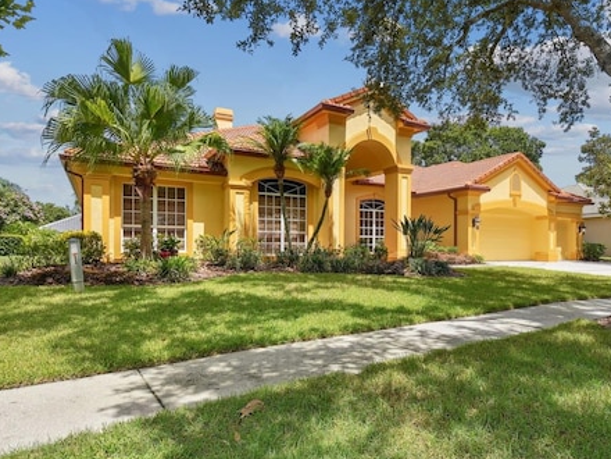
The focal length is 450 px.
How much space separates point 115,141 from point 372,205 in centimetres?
1431

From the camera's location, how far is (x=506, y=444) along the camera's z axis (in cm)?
321

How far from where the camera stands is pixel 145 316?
7611 millimetres

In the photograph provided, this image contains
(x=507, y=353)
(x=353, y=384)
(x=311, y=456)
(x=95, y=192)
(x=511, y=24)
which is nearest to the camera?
(x=311, y=456)

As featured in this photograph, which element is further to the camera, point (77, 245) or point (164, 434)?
point (77, 245)

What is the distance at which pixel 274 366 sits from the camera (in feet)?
17.1

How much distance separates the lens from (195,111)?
12583mm

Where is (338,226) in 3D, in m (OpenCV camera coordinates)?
(1.28, -0.15, 17.40)

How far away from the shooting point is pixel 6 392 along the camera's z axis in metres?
4.56

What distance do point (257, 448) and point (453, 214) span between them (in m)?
21.1

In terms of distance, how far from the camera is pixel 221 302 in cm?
876

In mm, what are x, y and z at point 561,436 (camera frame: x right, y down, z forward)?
(1890, 1513, 3324)

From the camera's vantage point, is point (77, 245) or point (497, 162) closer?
point (77, 245)

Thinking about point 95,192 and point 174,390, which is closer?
point 174,390

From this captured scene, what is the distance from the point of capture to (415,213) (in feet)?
83.2

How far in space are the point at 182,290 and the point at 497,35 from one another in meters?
9.35

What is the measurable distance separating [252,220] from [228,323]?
9.84m

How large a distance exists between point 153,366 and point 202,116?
8960mm

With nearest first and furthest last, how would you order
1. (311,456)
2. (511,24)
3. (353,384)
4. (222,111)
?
1. (311,456)
2. (353,384)
3. (511,24)
4. (222,111)

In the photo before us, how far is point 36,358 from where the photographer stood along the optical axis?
212 inches

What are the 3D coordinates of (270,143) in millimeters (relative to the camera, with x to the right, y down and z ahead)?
(-1148, -2838, 14900)

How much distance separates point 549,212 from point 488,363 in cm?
2202

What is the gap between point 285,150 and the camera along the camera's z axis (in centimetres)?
1508
